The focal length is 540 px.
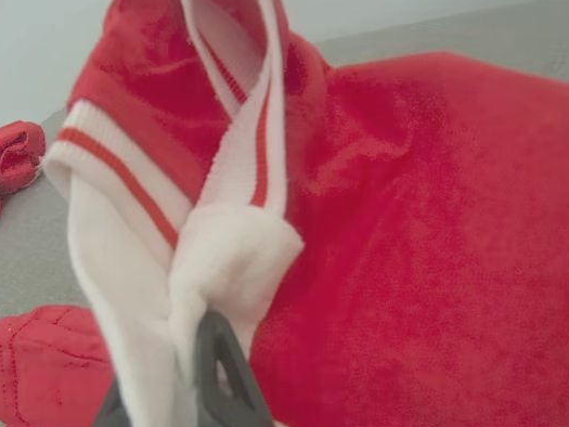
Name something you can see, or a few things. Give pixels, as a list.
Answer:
- cloth (485, 263)

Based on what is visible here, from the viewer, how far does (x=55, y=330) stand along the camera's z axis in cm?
21.0

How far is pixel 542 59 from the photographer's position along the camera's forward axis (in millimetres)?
294

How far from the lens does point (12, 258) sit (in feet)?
1.144

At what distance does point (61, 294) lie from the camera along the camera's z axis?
0.949 ft

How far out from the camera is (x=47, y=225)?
359 millimetres

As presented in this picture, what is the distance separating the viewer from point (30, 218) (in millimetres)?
379

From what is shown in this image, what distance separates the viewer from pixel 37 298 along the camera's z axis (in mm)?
297
